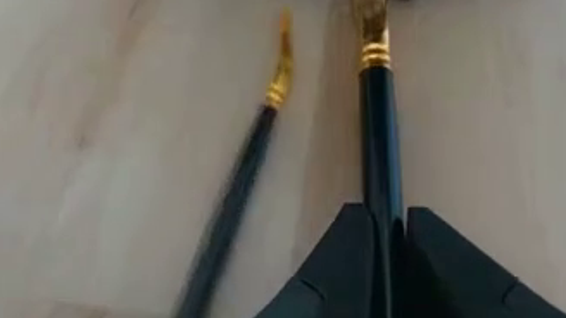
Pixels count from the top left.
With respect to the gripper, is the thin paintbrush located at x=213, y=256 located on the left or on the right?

left

